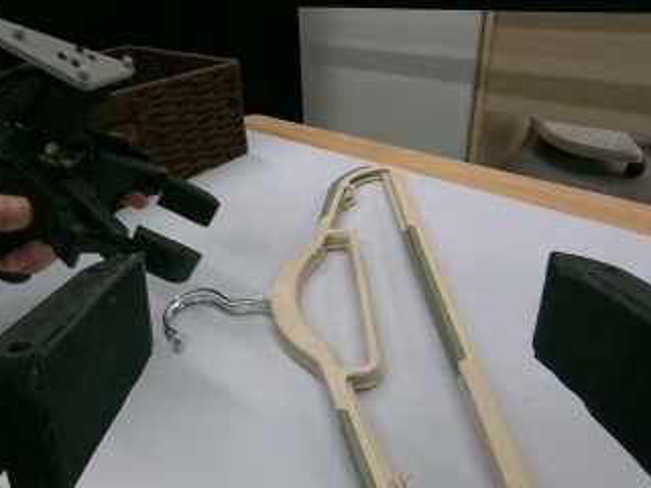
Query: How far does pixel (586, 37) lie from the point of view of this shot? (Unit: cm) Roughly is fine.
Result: 124
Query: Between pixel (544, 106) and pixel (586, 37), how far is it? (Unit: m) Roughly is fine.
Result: 0.21
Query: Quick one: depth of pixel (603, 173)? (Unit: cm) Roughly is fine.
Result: 175
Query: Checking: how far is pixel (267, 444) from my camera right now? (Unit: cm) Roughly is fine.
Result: 25
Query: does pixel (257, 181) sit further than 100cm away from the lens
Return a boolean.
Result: false
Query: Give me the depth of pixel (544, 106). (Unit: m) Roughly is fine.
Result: 1.39
